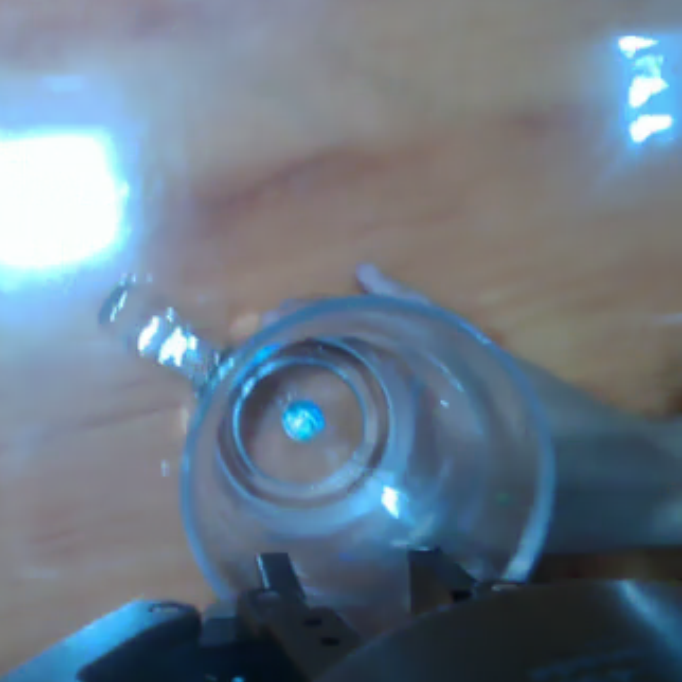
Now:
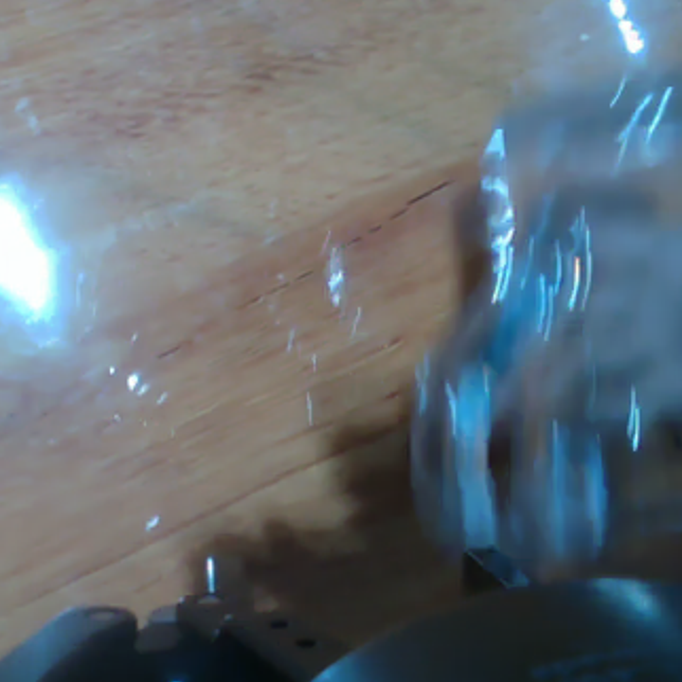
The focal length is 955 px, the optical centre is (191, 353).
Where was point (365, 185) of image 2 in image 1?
[229, 151]
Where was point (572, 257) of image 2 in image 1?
hidden
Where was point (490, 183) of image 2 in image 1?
hidden
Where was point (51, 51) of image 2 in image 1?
out of view
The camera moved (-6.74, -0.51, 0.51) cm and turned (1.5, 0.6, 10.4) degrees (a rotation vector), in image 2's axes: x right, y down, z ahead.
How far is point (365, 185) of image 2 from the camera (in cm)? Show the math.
Match in image 1: (229, 151)
Lens distortion: small
With the camera's turn undone = (229, 151) rotated by (-1.5, -0.6, -10.4) degrees = (184, 174)
Shift in x = 184 - 365 = -181 px
Pixels from centre = 184 - 191 = -7 px
Depth = (focal length * move right - pixels from centre * move ahead) / shift = (955 * (-6.74) - (-7) * 0.51) / (-181) = (-6436.7 - (-3.57)) / (-181) = -6433.13 / (-181) = 35.5 cm
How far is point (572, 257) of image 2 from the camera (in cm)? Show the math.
Match in image 1: hidden, so can't triangulate
Estimated depth ~ 36.2 cm
